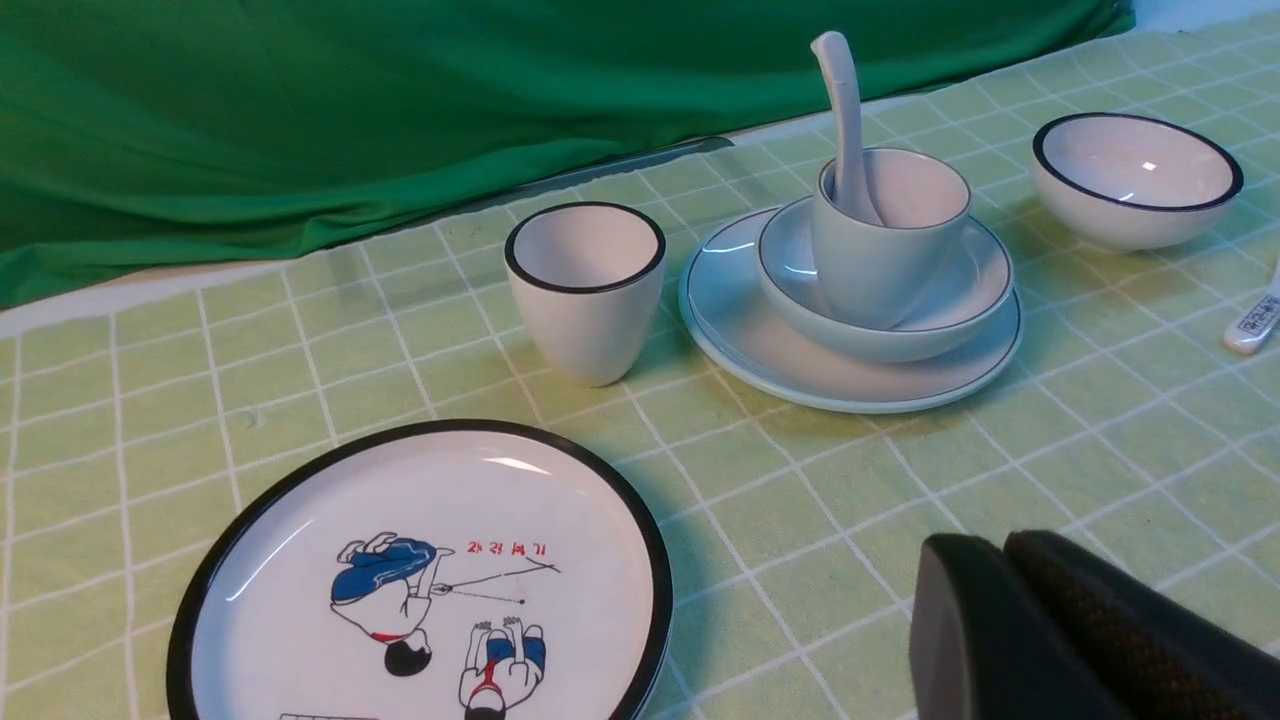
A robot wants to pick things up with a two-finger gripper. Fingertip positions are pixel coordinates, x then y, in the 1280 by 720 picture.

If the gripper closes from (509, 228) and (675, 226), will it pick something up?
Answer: No

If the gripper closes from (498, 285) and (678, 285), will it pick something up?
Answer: Yes

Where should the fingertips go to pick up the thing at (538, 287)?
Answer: [[496, 302], [678, 290]]

